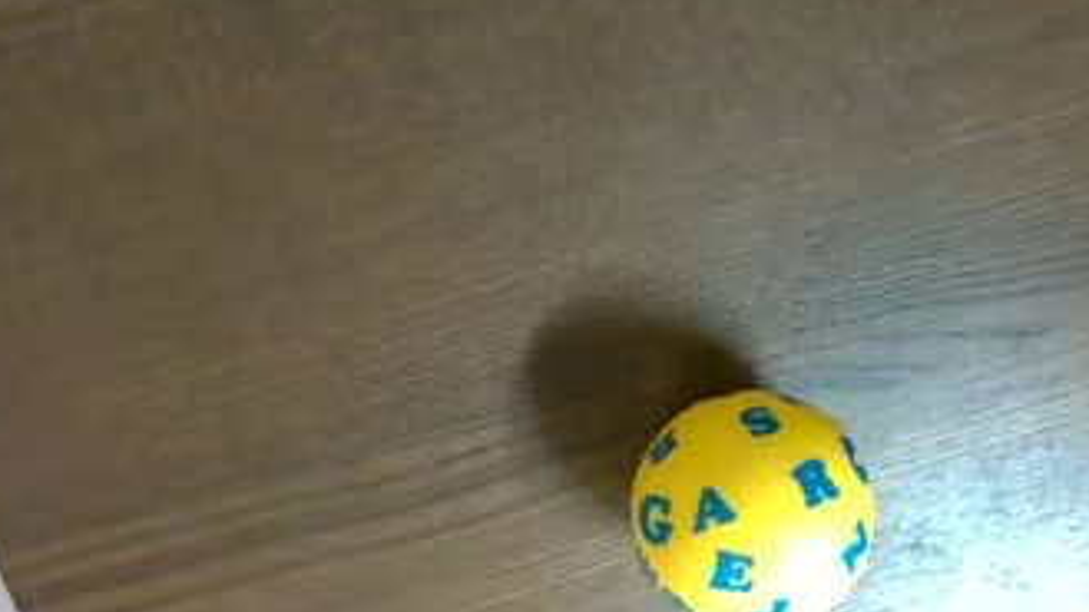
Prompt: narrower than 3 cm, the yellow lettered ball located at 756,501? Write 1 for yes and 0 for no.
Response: 0

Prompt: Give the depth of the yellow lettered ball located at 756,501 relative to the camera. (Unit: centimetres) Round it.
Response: Approximately 27 cm.

